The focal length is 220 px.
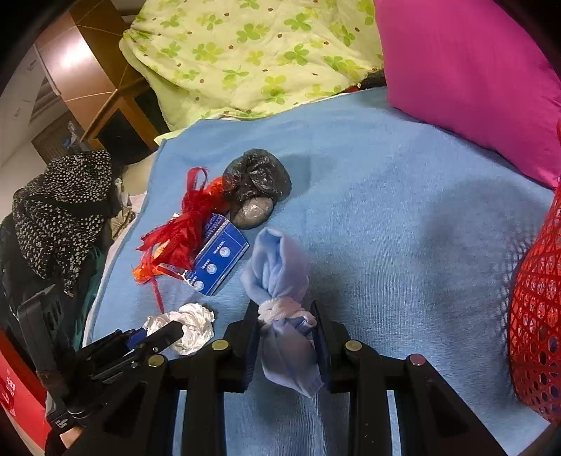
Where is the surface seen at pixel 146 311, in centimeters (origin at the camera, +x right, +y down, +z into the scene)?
(-21.3, 10.0, 27.6)

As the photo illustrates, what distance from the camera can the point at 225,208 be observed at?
28.3 centimetres

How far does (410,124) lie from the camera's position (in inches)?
10.62

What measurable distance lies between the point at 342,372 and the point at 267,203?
0.212 m

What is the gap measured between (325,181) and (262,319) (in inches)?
8.34

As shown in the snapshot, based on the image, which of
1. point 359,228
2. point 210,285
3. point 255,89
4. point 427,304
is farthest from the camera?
point 255,89

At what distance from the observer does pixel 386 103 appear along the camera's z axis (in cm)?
36.2

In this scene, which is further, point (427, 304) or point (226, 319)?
point (226, 319)

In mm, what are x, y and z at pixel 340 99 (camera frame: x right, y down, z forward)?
(156, -405, 474)

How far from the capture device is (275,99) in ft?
2.022

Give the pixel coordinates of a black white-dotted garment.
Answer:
(60, 207)

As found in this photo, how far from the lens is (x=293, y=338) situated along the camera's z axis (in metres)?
0.088

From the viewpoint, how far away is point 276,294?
10.0cm

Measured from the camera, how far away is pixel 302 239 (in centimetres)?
22.1

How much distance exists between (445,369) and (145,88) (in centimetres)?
129.6

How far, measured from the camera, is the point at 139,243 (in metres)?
0.424

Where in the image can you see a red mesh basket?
[536, 316]

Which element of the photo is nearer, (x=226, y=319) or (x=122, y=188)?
(x=226, y=319)

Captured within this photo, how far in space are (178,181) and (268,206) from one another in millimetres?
391
